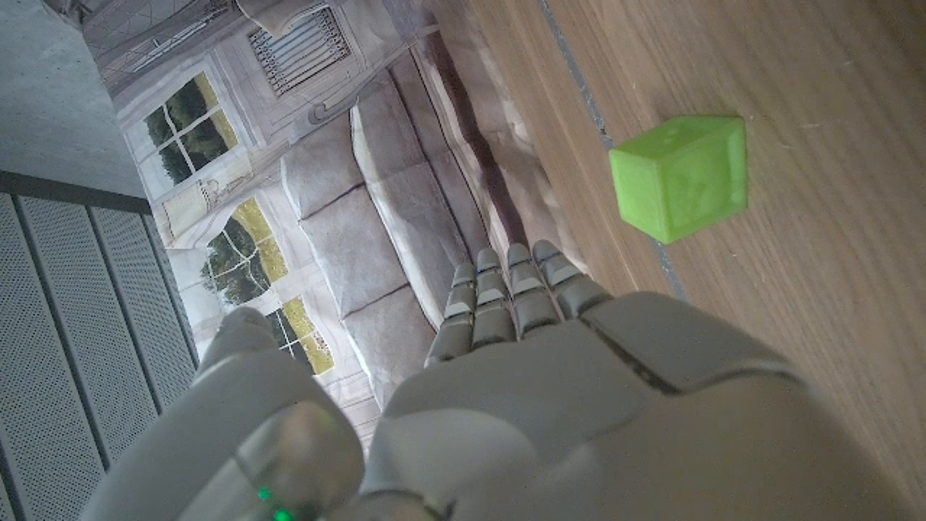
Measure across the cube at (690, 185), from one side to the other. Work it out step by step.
Physical size ≈ 7.0 cm
Edges: (662, 123), (708, 225)
Size in pixels = √((708 - 662)² + (225 - 123)²) = 112 px
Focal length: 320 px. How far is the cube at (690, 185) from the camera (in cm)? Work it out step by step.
Distance from the camera = focal length · physical size / size in pixels = 320 · 7.0 / 112 = 20.0 cm
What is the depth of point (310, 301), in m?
0.618
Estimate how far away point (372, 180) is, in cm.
58.3
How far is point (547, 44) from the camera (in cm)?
38.7
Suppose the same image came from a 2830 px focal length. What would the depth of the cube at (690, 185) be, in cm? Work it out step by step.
Distance from the camera = focal length · physical size / size in pixels = 2830 · 7.0 / 112 = 176.9 cm
